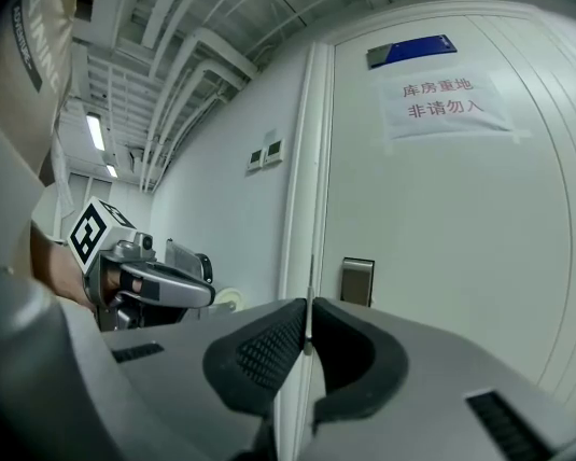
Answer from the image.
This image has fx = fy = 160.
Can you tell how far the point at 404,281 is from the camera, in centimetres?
The depth is 26.7 cm.

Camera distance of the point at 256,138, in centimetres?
Roughly 67.6 cm from the viewpoint.

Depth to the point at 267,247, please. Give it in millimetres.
It's about 536 mm away.

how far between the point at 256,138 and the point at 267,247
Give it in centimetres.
Roughly 49.9 cm.

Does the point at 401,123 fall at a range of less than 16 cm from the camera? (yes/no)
No.

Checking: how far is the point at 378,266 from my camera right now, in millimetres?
Its depth is about 306 mm.

